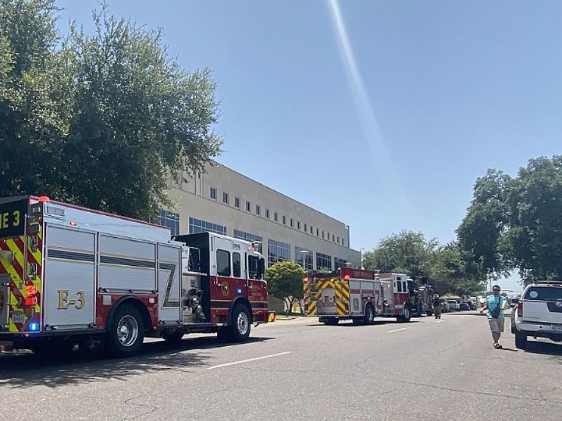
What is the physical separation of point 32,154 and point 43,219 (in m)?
3.12

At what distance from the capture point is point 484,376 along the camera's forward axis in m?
10.6

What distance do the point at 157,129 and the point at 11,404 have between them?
987 cm

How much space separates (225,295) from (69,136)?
5832 millimetres

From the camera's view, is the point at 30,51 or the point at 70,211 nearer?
the point at 70,211

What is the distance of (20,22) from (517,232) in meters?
41.0

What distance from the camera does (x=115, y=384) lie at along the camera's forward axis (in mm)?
8976

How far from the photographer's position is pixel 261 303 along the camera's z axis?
1836cm

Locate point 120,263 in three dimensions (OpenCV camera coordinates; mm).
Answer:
(-3373, 1109, 12681)

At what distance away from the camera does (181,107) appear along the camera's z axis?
17.1 m

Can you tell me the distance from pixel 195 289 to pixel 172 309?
141cm

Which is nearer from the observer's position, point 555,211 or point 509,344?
point 509,344

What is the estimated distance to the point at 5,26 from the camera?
15.2 meters

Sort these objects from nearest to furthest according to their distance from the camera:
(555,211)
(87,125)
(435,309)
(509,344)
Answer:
(87,125)
(509,344)
(435,309)
(555,211)

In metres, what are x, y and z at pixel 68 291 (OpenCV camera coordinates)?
(-3.97, 1.51, 11.27)

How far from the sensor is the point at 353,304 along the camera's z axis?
28488mm

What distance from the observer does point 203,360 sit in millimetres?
12250

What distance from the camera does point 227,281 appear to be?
16.7 meters

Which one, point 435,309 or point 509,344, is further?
point 435,309

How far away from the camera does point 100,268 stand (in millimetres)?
12084

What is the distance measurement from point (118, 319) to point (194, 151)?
6763mm

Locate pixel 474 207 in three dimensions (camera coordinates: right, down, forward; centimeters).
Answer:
(1746, -24, 5369)

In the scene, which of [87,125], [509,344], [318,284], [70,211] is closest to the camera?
[70,211]
